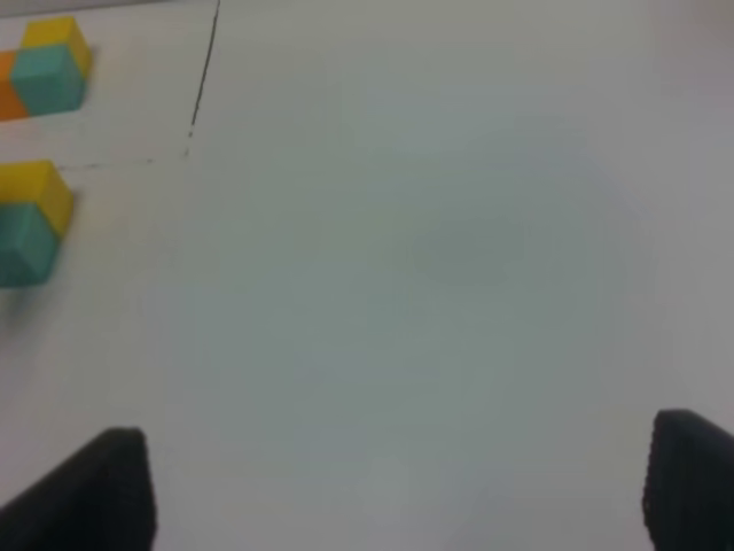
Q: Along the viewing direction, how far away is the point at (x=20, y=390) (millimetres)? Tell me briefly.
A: Its depth is about 389 millimetres.
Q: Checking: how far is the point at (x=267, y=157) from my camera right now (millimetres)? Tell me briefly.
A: I'd estimate 498 millimetres.
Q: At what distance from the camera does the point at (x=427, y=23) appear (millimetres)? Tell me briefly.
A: Around 593 millimetres.
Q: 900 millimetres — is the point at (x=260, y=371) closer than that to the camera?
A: yes
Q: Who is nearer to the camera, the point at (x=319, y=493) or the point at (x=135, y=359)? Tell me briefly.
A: The closer one is the point at (x=319, y=493).
